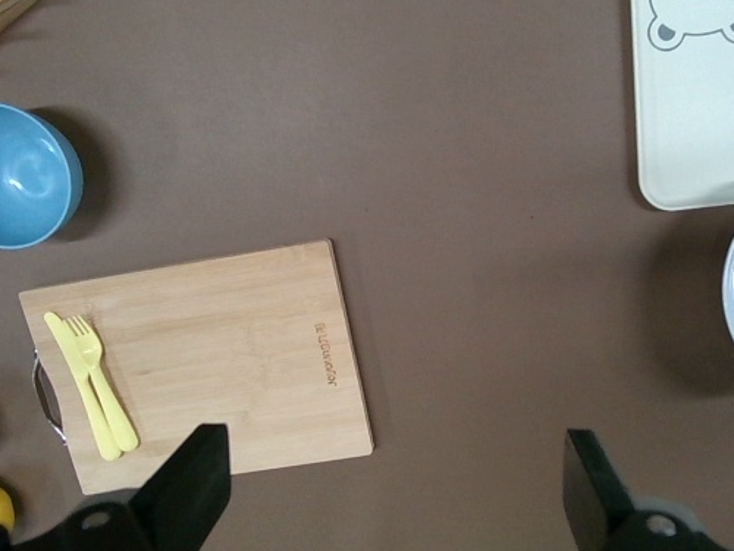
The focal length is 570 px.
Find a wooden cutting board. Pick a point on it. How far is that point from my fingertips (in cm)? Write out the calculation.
Where the fingertips would meet: at (397, 461), depth ≈ 16.4 cm
Wooden cutting board: at (234, 341), depth ≈ 58.9 cm
Forward = object depth - fingertip depth = 58.9 - 16.4 = 42.5 cm
Right of the fingertips ≈ -19.6 cm
Down from the fingertips ≈ 3.7 cm
Total distance = sqrt(forward^2 + right^2 + down^2) = sqrt(42.5^2 + (-19.6)^2 + 3.7^2) = 46.9 cm
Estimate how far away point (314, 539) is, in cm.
64.8
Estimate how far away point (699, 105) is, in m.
0.552
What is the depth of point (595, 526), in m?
0.122
